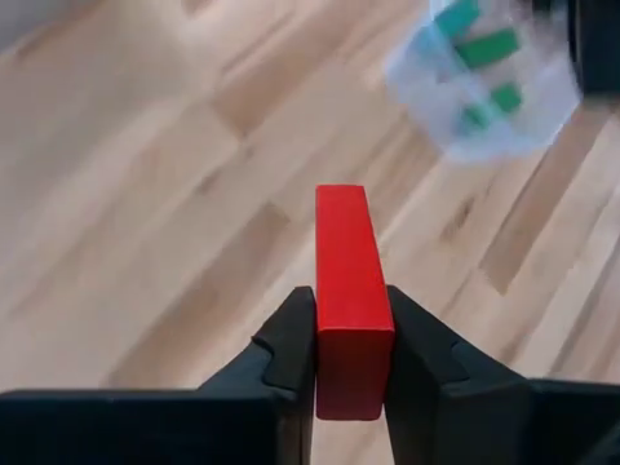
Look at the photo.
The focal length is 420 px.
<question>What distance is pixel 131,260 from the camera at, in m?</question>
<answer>0.276</answer>
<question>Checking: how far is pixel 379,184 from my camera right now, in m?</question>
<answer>0.353</answer>
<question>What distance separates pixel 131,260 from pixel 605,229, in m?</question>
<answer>0.471</answer>
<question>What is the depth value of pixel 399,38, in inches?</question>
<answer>14.9</answer>
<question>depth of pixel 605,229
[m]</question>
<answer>0.449</answer>
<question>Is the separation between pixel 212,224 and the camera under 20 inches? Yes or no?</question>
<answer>Yes</answer>
